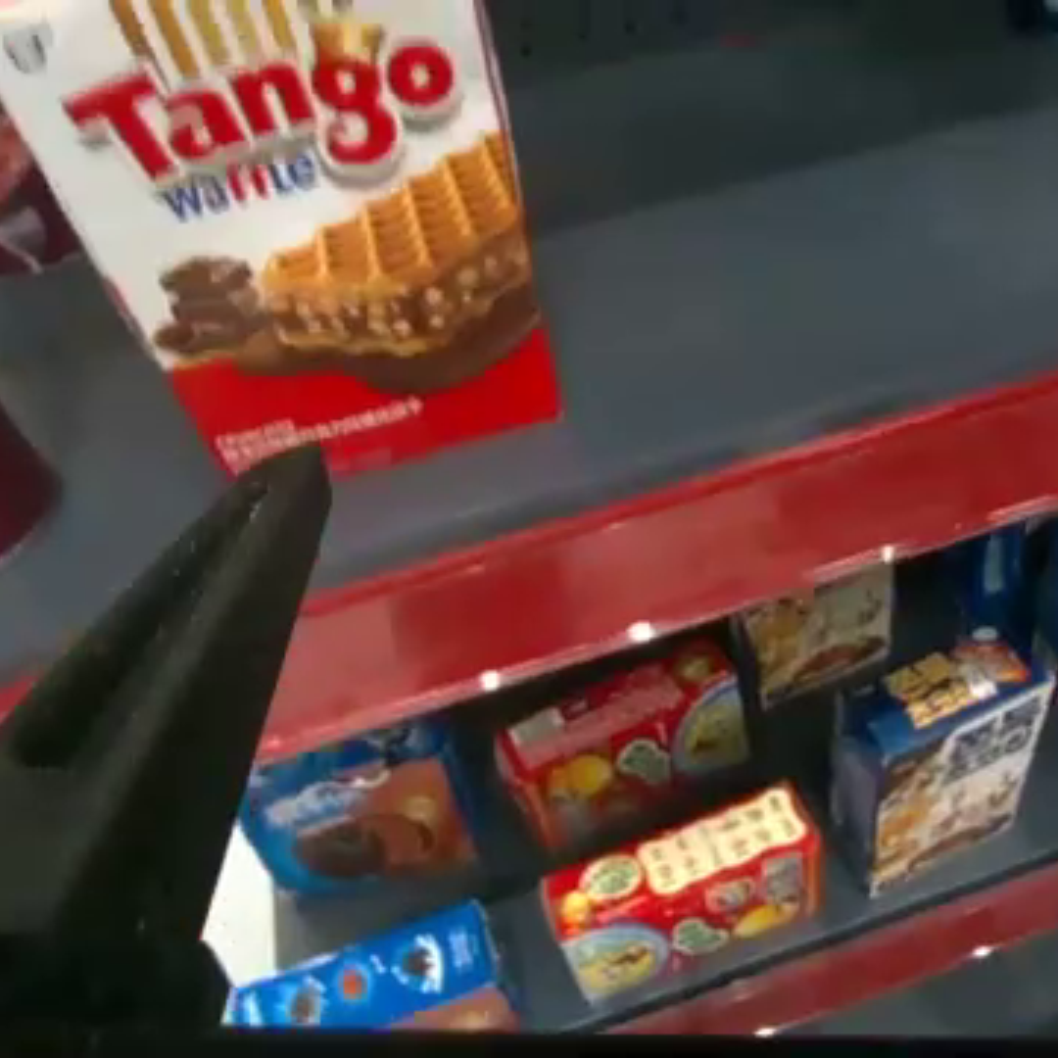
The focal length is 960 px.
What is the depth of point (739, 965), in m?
0.554
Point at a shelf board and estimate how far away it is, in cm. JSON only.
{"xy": [936, 254], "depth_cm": 31.6}
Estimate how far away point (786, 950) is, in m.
0.556
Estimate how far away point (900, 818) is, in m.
0.522
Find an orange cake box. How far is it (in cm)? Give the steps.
Location: (715, 883)
Endpoints: (564, 943), (818, 843)
Size in the image = √((818 - 564)² + (943 - 843)²) = 273 px
Actual size ≈ 14.7 cm
Depth = focal length × actual size / size in the image = 960 × 14.7 / 273 = 51.7 cm
